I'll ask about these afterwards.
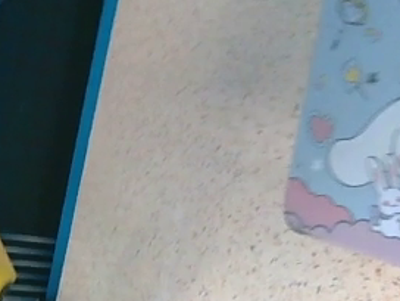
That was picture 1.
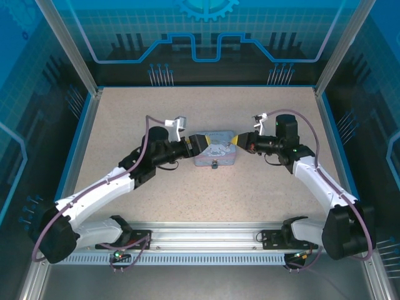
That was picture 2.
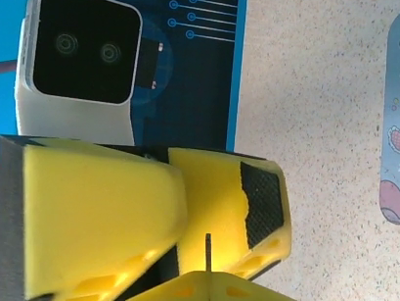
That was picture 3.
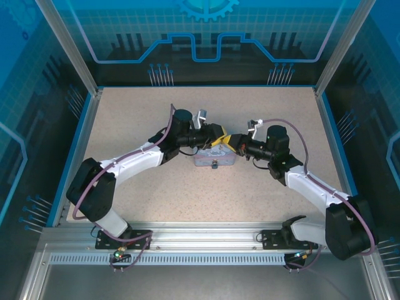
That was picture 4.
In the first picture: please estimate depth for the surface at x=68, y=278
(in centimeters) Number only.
73.5
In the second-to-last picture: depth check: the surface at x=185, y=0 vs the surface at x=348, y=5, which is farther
surface at x=185, y=0
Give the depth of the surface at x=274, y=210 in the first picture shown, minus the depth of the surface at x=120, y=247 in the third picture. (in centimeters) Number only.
32.8
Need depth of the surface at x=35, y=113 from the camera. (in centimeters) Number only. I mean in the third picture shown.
15.7
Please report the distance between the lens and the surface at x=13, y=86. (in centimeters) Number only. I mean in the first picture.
77.0
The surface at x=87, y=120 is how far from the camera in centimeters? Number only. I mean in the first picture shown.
79.4
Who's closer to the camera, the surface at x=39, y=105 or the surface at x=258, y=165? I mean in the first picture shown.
surface at x=258, y=165
